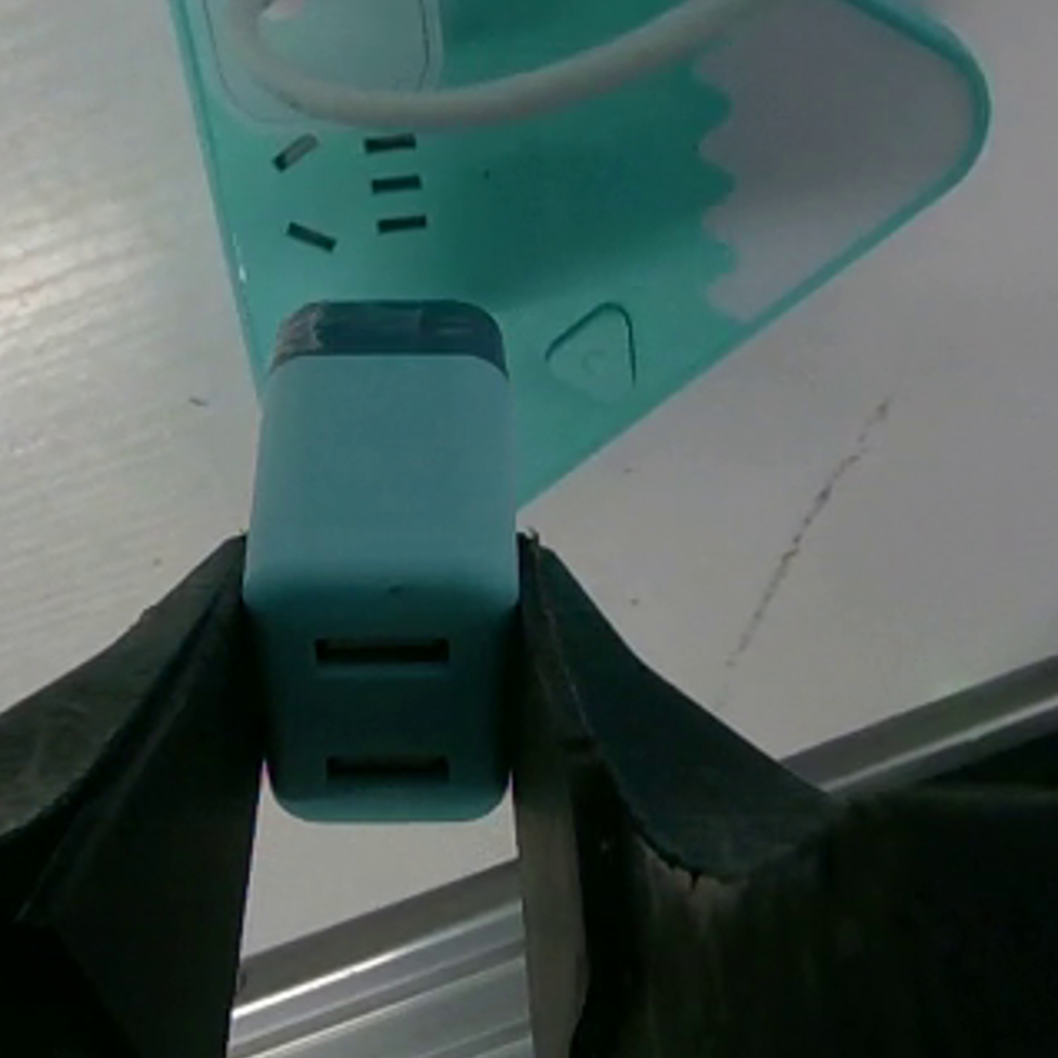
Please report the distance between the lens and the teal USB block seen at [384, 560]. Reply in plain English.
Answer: The camera sees the teal USB block seen at [384, 560] at a depth of 12.2 centimeters.
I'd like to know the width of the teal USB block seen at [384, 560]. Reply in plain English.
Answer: Edge to edge, the teal USB block seen at [384, 560] spans 2.6 centimeters.
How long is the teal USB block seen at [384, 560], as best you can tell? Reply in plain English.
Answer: The span of the teal USB block seen at [384, 560] along its longest direction is 5.6 centimeters.
